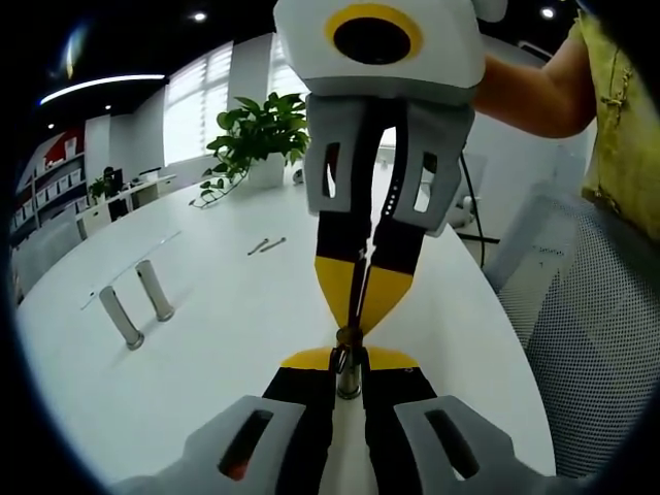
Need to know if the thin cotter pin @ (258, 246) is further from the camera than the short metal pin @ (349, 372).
Yes.

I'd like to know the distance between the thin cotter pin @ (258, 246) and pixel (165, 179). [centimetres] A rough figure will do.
The distance is about 301cm.

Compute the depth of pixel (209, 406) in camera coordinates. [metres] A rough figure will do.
Estimated at 0.10m.

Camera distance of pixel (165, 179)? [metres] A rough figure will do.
Pixel (165, 179) sits about 2.05m away.

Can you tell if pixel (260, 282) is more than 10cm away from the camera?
Yes.

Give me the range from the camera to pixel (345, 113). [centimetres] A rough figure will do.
Looks like 9cm.

